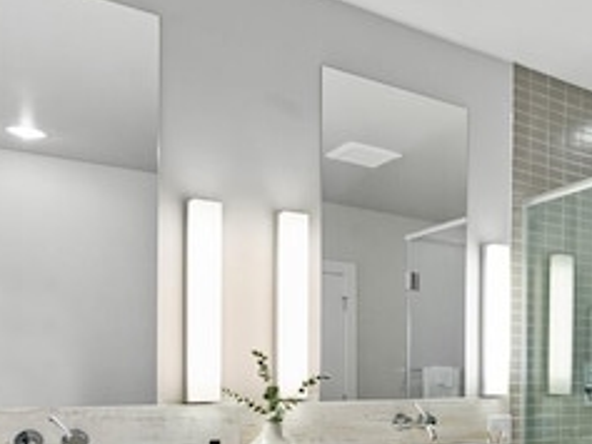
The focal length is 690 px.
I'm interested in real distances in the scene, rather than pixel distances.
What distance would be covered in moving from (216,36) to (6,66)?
0.58 meters

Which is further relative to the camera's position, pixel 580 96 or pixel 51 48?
pixel 580 96

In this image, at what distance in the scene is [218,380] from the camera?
217 centimetres

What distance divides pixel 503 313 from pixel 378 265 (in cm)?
58

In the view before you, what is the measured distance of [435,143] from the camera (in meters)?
2.70

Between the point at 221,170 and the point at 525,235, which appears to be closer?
the point at 221,170

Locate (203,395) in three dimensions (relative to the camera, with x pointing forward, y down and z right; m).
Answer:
(2.15, 0.52, -0.26)

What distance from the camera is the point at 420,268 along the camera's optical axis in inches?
102

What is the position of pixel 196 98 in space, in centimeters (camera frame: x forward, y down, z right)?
(236, -36, -27)

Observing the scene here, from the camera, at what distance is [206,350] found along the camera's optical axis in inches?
85.6

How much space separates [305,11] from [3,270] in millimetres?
1249

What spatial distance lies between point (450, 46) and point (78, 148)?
1.40 m

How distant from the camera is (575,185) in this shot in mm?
2669

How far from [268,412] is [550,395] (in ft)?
3.91

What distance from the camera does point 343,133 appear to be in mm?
2519

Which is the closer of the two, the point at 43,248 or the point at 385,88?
the point at 43,248

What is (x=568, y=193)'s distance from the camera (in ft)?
8.83

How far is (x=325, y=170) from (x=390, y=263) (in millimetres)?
393

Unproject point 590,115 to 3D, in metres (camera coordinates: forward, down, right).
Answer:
(3.04, -0.49, 1.33)

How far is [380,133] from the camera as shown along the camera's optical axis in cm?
259

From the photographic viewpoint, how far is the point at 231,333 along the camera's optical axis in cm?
225
